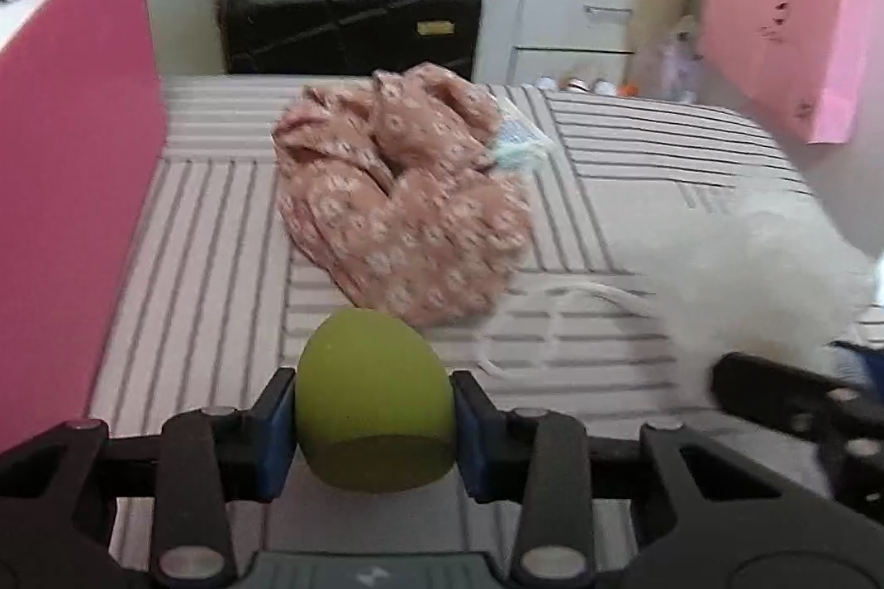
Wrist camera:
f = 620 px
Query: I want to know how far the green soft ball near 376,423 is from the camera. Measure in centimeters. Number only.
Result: 12.5
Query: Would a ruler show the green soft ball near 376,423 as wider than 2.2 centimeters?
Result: Yes.
